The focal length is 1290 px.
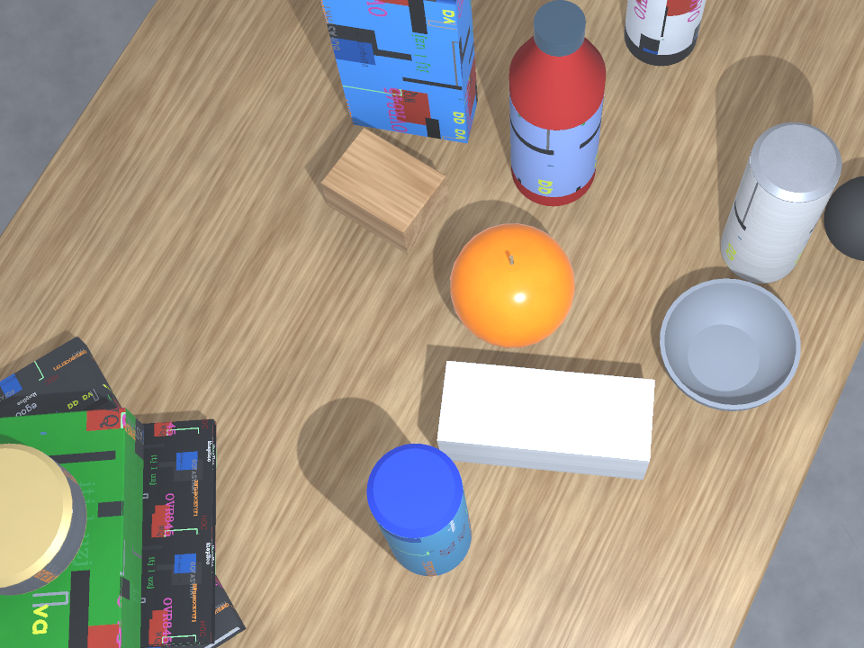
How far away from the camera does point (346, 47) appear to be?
84.1cm

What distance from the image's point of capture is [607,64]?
94.5 centimetres

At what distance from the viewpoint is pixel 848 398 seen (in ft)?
4.926

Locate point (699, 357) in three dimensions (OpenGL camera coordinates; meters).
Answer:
(0.178, -0.022, -0.858)

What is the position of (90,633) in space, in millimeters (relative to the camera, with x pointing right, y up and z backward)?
(-199, -180, -753)

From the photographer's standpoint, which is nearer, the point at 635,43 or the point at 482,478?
the point at 482,478

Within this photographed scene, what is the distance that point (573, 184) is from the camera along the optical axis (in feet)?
2.892

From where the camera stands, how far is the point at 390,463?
2.341 ft

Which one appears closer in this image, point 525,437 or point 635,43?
point 525,437

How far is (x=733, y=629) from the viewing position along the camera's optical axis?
0.800m

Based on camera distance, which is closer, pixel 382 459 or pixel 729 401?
pixel 382 459

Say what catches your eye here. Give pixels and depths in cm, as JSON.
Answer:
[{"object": "bowl", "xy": [730, 345], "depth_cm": 86.0}]

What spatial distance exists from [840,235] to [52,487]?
1.705 feet

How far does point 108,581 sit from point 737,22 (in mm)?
589

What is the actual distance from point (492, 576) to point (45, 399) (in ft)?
1.047

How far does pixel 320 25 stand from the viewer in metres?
0.973

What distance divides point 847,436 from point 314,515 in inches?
33.40

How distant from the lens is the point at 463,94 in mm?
866
